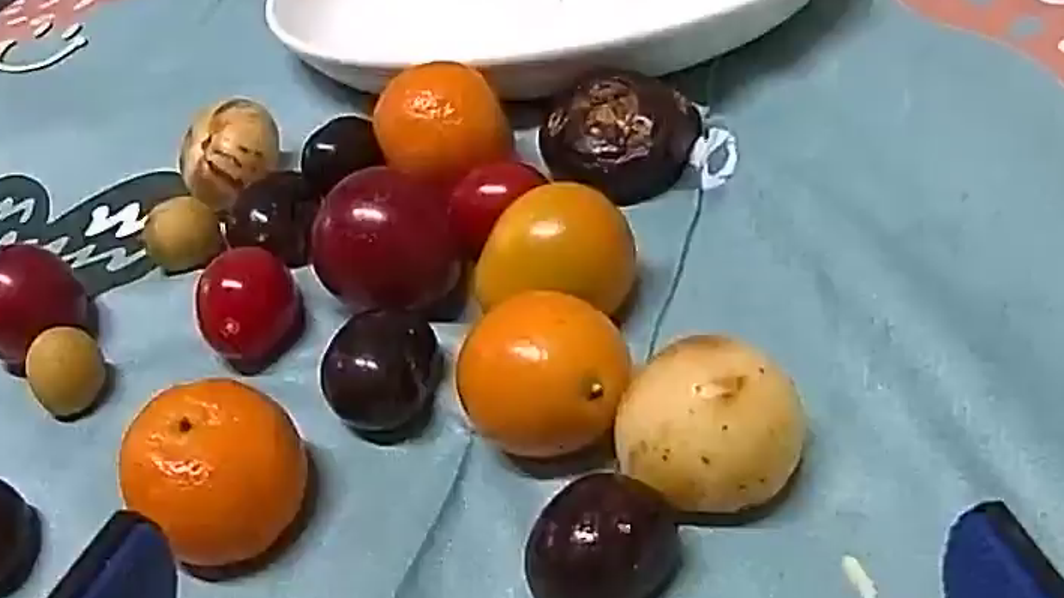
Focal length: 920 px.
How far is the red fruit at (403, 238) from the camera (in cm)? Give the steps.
Real size ≈ 3.8 cm
Edge pixels: (313, 236), (454, 240)
Size in the image = √((454 − 313)² + (240 − 236)²) = 141 px
Depth = focal length × real size / size in the image = 920 × 3.8 / 141 = 24.8 cm
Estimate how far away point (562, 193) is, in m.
0.230
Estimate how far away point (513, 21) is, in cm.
38.3
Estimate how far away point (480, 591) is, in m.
0.180
